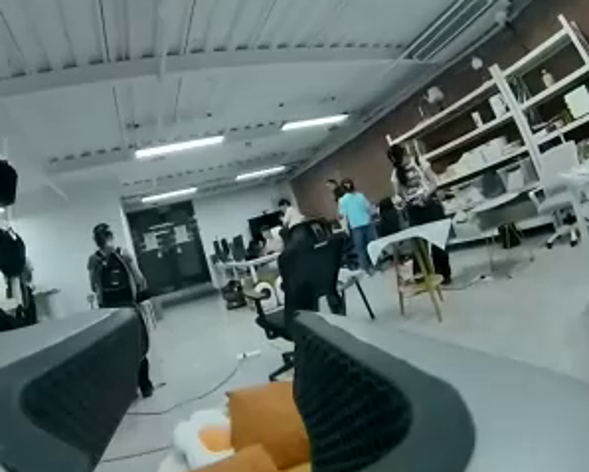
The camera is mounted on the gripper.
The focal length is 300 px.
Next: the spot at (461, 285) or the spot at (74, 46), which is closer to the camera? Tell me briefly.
I'd say the spot at (74, 46).

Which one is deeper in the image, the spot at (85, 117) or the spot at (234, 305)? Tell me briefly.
The more distant is the spot at (234, 305).

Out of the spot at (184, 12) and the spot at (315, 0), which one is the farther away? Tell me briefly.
It's the spot at (315, 0).

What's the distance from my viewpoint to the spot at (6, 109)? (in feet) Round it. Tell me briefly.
That's 6 ft.

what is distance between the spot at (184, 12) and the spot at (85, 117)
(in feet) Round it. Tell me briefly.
About 6 ft apart.

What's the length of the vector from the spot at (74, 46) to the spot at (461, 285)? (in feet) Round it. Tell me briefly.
~14 ft

